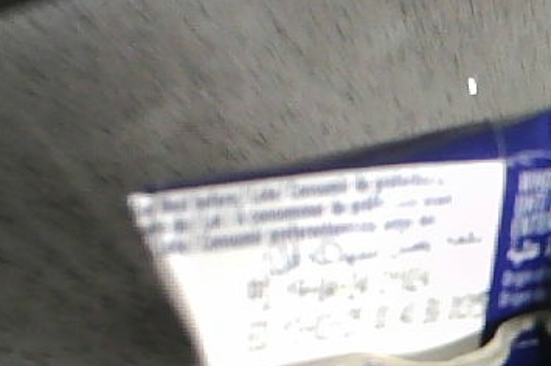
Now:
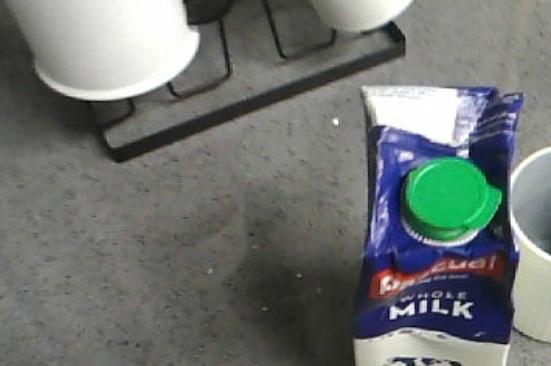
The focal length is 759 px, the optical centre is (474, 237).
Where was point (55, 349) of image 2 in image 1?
out of view
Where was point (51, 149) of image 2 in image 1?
out of view
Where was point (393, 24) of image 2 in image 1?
out of view
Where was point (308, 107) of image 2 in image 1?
out of view
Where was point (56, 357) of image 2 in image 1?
out of view
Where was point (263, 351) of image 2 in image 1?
out of view
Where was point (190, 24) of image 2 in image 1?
out of view
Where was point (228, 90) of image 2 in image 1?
out of view
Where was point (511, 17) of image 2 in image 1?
out of view
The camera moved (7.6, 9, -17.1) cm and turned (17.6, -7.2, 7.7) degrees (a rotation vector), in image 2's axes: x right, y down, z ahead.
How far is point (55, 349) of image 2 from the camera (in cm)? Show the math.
In image 1: out of view, so can't triangulate
Estimated depth ≈ 44.4 cm
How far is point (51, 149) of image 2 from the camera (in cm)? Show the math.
In image 1: out of view, so can't triangulate
Estimated depth ≈ 52.0 cm
